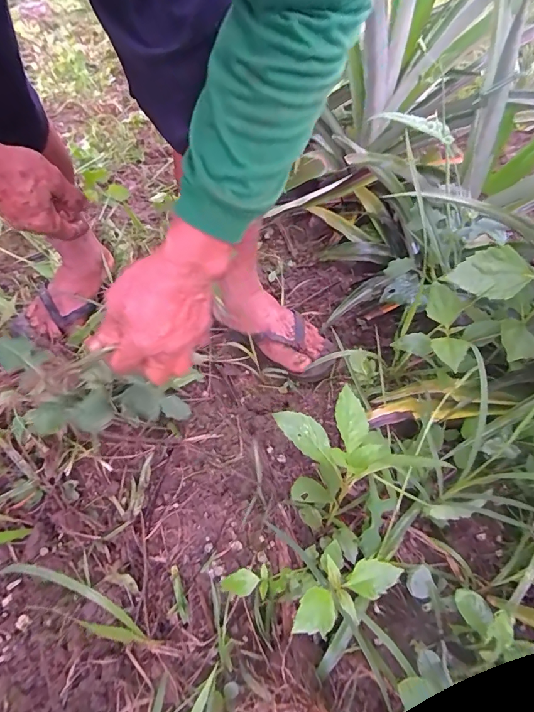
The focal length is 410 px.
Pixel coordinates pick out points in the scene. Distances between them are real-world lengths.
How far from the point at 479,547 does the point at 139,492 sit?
37.6 centimetres

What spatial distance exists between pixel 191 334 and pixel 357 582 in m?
0.24

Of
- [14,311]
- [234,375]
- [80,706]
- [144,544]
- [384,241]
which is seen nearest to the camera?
[80,706]

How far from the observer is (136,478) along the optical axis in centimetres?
51.8

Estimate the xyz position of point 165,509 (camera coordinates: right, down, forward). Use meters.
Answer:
(-0.116, 0.175, 0.471)

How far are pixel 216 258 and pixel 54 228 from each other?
0.24 metres

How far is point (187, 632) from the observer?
1.279 feet

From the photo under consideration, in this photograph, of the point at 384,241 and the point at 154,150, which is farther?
the point at 154,150

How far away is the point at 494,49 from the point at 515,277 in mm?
435

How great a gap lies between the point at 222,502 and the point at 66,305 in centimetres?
45.7

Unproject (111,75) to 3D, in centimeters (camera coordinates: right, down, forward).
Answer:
(-84.3, -152.4, 224.2)

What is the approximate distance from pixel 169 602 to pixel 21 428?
10.06 inches

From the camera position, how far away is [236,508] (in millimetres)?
476

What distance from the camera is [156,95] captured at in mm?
433

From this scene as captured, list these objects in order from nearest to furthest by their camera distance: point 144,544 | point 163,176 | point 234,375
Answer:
point 144,544
point 234,375
point 163,176

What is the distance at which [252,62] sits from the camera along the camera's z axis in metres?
0.27

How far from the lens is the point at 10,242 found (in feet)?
2.96

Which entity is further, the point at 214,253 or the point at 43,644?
the point at 43,644

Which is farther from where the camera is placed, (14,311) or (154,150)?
(154,150)

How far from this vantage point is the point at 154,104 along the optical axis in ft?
1.50

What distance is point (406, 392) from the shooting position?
0.49m

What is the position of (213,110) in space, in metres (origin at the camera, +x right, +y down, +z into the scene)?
(-0.037, -0.170, 0.286)

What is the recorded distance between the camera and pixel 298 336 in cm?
64.5
